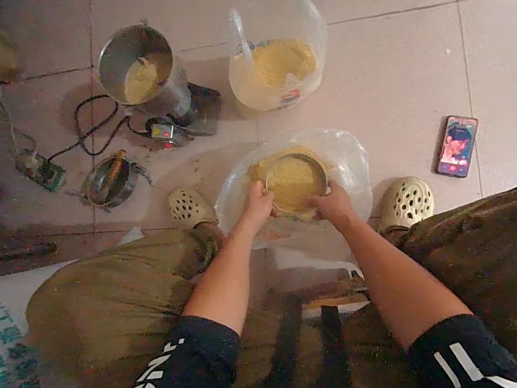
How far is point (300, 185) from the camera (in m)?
0.572
